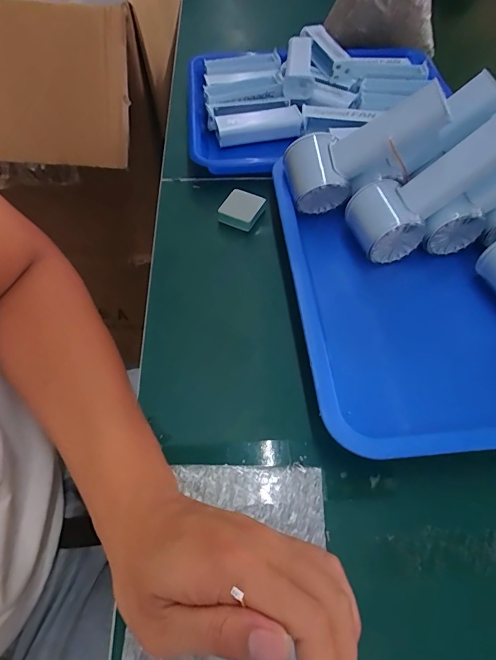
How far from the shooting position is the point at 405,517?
278 millimetres

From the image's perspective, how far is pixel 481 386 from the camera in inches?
15.89

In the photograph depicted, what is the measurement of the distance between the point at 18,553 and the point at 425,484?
29.2cm

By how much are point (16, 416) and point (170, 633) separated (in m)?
0.228

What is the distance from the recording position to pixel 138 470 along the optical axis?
0.251 metres

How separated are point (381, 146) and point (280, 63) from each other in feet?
0.922

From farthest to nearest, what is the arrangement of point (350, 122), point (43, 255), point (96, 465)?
point (350, 122)
point (43, 255)
point (96, 465)

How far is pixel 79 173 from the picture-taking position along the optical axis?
0.539 meters

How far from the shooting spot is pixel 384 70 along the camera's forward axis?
1.735ft

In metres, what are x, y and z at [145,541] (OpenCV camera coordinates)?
(-0.053, 0.110, 0.212)

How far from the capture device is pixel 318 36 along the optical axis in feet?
1.800

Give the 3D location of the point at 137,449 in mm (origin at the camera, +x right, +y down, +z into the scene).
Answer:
(-71, 77, 263)

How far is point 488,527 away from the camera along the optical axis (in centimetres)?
27.6

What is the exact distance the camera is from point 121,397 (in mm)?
286

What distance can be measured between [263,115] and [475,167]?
266 mm

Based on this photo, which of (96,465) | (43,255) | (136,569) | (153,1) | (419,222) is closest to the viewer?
(136,569)

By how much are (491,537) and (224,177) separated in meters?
0.410

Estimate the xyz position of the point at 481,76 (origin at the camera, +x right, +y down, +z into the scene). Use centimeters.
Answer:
(19.9, -21.6, 34.8)

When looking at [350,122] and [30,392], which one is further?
[350,122]

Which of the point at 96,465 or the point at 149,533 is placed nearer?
the point at 149,533

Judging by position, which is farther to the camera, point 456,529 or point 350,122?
point 350,122

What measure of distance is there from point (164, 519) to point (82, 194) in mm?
470

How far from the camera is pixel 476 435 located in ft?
0.902
